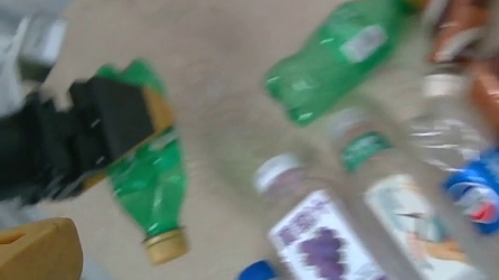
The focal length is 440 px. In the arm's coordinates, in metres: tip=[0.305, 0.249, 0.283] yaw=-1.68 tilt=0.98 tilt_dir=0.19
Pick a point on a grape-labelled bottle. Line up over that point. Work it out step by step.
Grape-labelled bottle: pixel (331, 264)
Going straight down, the gripper lands at: (434, 273)
Offset right in the picture ≈ -0.073 m
Offset up in the picture ≈ 0.007 m
Picture right, in the arm's axes = (cos(yaw), sin(yaw)) = (cos(-1.68), sin(-1.68)) = (-0.109, -0.994)
Picture up, in the arm's axes = (-sin(yaw), cos(yaw)) = (0.994, -0.109)
Move = offset right × picture right + offset up × picture up = -0.073 × (-0.109, -0.994) + 0.007 × (0.994, -0.109) = (0.015, 0.072) m
Target = tip + move = (0.305, 0.249) + (0.015, 0.072) = (0.320, 0.321) m
Distance to move = √(0.015² + 0.072²) = 0.074 m
Lined up to begin with (within 0.02 m)? 0.074 ≥ 0.02, so no
